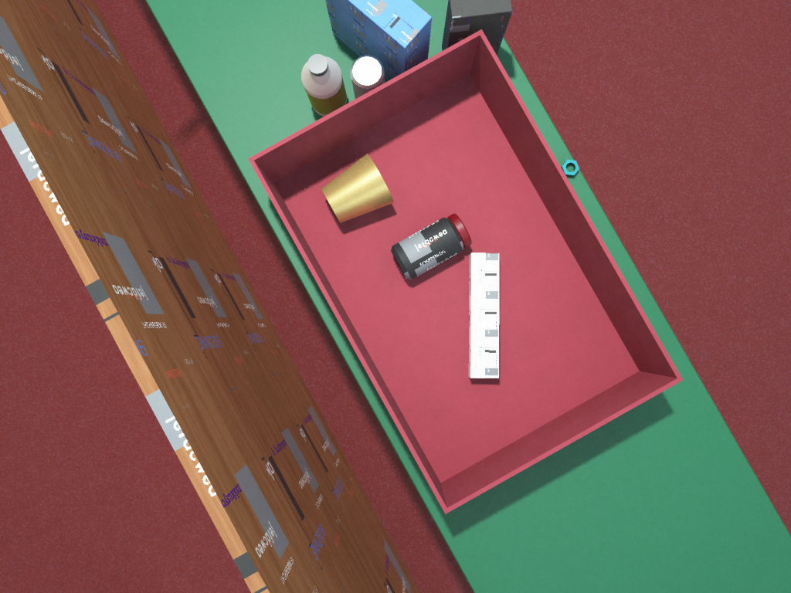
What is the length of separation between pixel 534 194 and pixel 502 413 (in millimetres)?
378

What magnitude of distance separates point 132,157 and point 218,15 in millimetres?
343

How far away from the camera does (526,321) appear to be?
4.006 feet

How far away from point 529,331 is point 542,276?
98 millimetres

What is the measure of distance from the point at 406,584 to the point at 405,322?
0.868 m

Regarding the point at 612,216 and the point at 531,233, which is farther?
the point at 612,216

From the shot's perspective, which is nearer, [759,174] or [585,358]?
[585,358]

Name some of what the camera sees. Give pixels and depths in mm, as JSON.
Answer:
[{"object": "box", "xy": [476, 20], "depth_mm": 1064}, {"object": "cup", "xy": [358, 191], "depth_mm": 1147}]

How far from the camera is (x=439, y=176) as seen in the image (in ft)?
4.043

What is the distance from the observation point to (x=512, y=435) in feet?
3.980

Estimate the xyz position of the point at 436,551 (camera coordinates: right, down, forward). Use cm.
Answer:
(11.0, 67.9, 190.3)

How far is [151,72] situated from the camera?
1962 millimetres

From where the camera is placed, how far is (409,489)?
191.1 centimetres

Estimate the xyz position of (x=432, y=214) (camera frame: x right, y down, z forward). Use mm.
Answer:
(64, -141, 1230)

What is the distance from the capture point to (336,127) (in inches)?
44.45

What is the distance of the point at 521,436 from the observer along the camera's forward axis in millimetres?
1213

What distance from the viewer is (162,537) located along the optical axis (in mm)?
1911

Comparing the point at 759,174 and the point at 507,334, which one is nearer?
the point at 507,334
